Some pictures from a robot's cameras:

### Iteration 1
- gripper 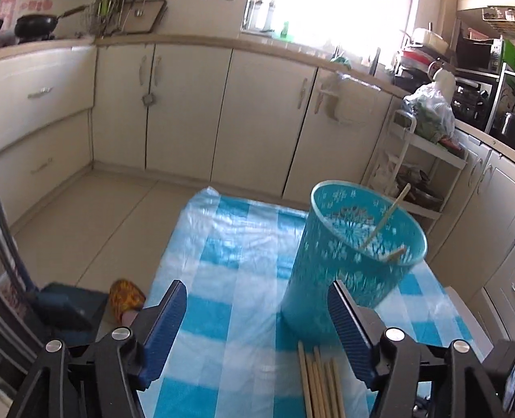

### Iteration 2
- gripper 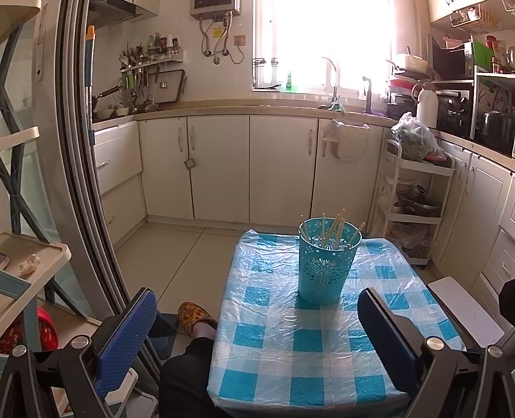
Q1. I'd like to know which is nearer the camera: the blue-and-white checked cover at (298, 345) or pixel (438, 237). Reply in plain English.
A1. Out of the blue-and-white checked cover at (298, 345) and pixel (438, 237), closest to the camera is the blue-and-white checked cover at (298, 345).

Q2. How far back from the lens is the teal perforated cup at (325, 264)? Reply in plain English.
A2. The depth of the teal perforated cup at (325, 264) is 0.451 m.

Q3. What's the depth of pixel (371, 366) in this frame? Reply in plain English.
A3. The range from the camera to pixel (371, 366) is 0.349 m.

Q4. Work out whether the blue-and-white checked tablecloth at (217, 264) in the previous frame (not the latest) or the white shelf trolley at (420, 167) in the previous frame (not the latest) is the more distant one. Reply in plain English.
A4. Depth comparison of the blue-and-white checked tablecloth at (217, 264) in the previous frame (not the latest) and the white shelf trolley at (420, 167) in the previous frame (not the latest): the farther is the white shelf trolley.

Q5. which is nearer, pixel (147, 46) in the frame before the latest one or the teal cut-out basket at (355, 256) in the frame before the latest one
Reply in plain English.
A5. Comparing how far pixel (147, 46) in the frame before the latest one and the teal cut-out basket at (355, 256) in the frame before the latest one are from the camera, the nearer is the teal cut-out basket at (355, 256) in the frame before the latest one.

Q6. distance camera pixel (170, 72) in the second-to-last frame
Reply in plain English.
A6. Pixel (170, 72) in the second-to-last frame lies at roughly 0.964 m from the camera.

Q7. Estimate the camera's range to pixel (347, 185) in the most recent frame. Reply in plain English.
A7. The scene depth at pixel (347, 185) in the most recent frame is 1.362 m.

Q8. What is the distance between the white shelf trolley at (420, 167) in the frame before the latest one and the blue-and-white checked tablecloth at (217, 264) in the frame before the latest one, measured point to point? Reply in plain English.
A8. A string stretched from the white shelf trolley at (420, 167) in the frame before the latest one to the blue-and-white checked tablecloth at (217, 264) in the frame before the latest one would measure 1.163 m.

